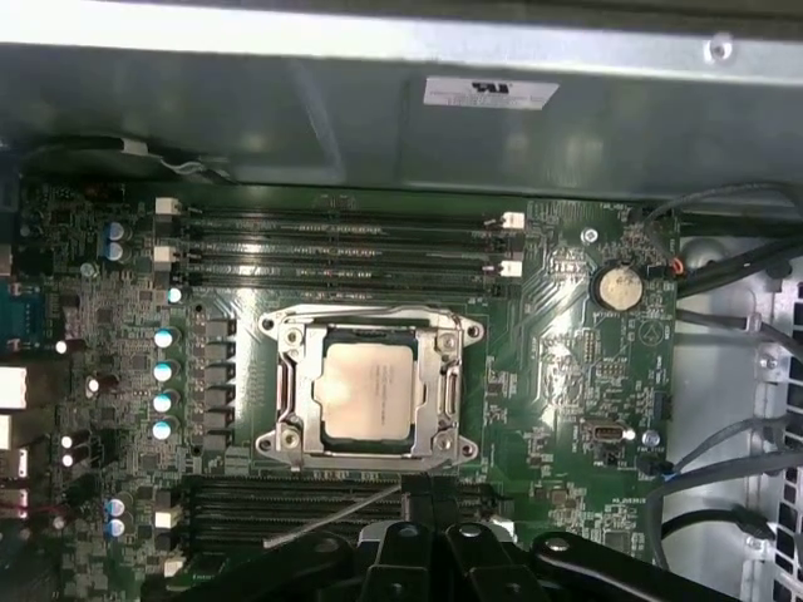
If a printed copy of the photo were rotated by 180 degrees twice, where would the round coin battery at pixel (617, 289) be, right or left?
=> right
To get the round coin battery at pixel (617, 289) sliding away from the cpu, which side of it do I hit, left or right, camera view?
=> left
